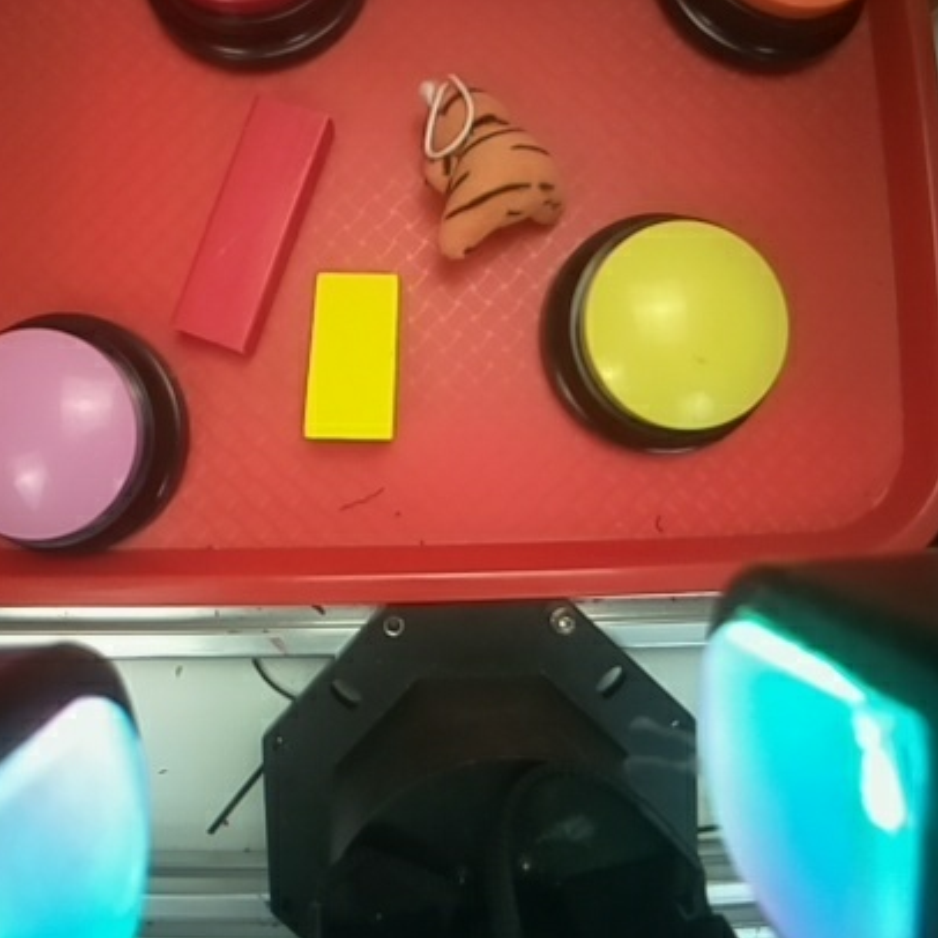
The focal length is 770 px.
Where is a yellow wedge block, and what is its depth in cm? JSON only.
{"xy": [352, 356], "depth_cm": 26.1}
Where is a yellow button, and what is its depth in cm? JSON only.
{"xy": [673, 324], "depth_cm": 24.6}
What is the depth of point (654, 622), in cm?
28.1
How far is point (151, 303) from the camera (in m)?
0.278
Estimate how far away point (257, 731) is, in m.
0.277
